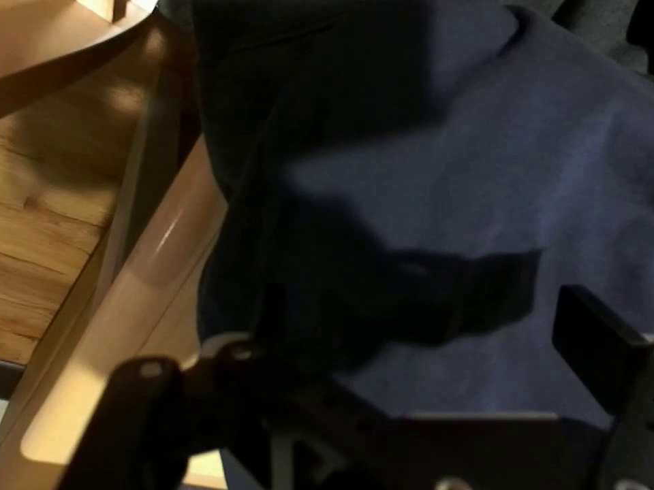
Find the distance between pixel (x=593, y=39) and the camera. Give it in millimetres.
233 millimetres
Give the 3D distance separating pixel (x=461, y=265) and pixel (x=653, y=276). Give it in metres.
0.072 metres
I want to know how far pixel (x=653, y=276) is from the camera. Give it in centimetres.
18.4 centimetres
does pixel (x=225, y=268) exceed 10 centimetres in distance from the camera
Yes
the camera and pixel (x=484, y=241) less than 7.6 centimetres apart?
No
